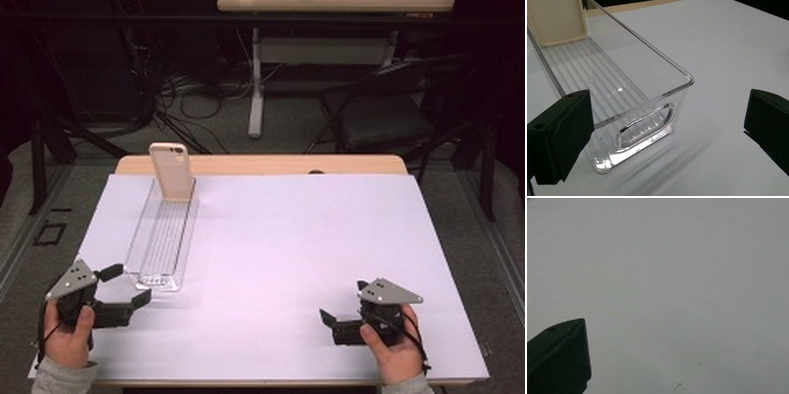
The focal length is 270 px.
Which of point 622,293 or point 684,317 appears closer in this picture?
point 684,317

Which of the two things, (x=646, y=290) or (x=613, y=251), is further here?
(x=613, y=251)

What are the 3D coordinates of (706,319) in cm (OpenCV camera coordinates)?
(3.4, 1.6, 17.9)

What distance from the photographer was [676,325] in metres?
0.179

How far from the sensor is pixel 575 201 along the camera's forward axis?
1.058ft

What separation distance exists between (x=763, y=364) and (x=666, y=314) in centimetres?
7.3

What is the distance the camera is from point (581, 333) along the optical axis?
0.288 ft

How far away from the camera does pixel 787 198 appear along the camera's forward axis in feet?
0.889

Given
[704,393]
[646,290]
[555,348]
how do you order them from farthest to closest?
[646,290] > [704,393] > [555,348]

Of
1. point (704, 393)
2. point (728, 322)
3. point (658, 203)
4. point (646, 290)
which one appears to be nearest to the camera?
point (704, 393)

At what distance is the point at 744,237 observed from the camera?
23.5cm

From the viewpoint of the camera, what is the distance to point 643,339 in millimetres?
175

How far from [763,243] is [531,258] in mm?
208

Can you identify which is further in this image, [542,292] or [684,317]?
[542,292]

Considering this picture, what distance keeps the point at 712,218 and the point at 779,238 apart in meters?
0.070

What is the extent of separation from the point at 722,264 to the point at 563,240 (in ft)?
0.508

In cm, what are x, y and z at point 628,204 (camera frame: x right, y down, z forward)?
(-3.1, -9.9, 30.1)

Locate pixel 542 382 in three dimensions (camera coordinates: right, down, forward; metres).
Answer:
(-0.028, 0.021, 0.067)

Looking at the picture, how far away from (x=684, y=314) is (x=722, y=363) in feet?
0.149

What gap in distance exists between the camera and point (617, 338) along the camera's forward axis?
179mm

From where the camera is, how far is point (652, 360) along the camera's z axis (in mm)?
164

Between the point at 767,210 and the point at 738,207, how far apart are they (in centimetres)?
3.0

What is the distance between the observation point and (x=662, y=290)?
20.4cm
